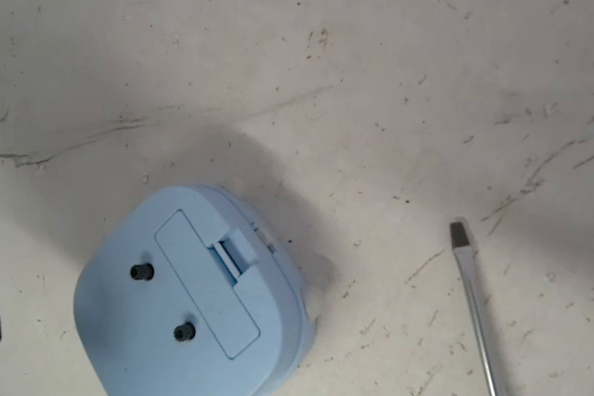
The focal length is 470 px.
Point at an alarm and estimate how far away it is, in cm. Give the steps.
Position in the image: (184, 348)
Edge pixels: (96, 372), (285, 247)
Apparent size = √((285 − 96)² + (372 − 247)²) = 227 px
True size ≈ 9.6 cm
Depth = focal length × true size ÷ apparent size = 470 × 9.6 ÷ 227 = 19.9 cm
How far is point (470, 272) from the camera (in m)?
0.181
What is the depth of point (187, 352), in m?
0.187
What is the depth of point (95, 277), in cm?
20.7
